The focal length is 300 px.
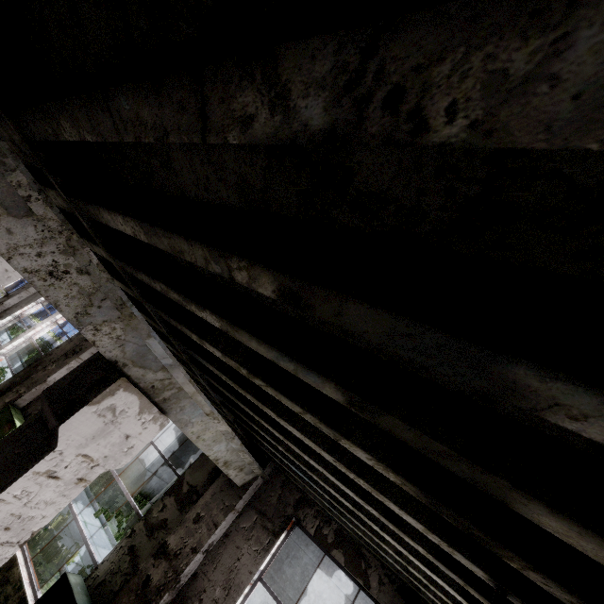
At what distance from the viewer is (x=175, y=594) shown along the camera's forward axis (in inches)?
161

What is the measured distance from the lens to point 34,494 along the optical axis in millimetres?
2316

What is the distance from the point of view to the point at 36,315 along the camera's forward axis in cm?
4025

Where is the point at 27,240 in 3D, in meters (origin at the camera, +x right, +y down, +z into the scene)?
(-1.71, -0.38, 1.88)

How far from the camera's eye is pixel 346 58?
1.44ft

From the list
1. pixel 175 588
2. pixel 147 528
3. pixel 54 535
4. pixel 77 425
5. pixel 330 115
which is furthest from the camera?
pixel 54 535

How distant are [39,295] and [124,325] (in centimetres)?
1212

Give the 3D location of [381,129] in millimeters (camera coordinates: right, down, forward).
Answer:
(125, -269, 472)

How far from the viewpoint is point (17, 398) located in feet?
23.5

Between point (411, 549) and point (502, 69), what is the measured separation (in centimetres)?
306

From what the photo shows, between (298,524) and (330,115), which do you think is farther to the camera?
(298,524)

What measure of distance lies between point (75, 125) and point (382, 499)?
2513 mm

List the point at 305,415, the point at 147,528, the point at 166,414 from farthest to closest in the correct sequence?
the point at 147,528
the point at 166,414
the point at 305,415

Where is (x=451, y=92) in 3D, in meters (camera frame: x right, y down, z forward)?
(0.19, -0.27, 0.39)

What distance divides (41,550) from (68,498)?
772 cm

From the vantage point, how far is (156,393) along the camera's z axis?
2.98 m

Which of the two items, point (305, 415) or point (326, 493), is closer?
point (305, 415)

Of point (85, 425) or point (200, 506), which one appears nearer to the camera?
point (85, 425)

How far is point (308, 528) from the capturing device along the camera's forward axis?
4.35m

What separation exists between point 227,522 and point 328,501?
1.91 metres

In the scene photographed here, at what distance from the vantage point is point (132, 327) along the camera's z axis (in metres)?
2.50

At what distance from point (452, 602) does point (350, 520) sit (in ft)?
3.89

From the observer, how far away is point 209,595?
4.03 m
